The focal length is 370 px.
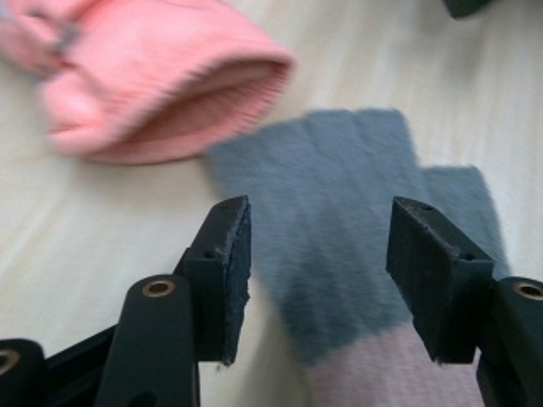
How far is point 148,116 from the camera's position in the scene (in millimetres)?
128

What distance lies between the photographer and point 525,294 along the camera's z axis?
6.4cm

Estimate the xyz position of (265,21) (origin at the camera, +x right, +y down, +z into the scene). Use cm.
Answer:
(-0.3, -10.5, 21.0)

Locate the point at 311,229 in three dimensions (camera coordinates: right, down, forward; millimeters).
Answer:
(17, 11, 153)

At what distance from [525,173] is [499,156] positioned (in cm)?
1.4

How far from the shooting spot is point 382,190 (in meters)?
0.16

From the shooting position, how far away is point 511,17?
22.7cm

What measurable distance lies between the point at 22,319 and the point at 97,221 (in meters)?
0.04

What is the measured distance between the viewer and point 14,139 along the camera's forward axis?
164mm

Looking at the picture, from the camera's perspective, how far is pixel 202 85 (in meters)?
0.14

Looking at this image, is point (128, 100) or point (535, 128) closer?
point (128, 100)

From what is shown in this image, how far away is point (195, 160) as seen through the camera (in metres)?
0.17

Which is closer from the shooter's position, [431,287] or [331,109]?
[431,287]

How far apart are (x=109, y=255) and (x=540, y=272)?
0.18 meters

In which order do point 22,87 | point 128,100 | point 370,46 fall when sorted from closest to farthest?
point 128,100 < point 22,87 < point 370,46

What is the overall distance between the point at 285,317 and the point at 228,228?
0.213ft

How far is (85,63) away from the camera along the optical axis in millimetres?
128

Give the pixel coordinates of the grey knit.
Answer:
(336,255)
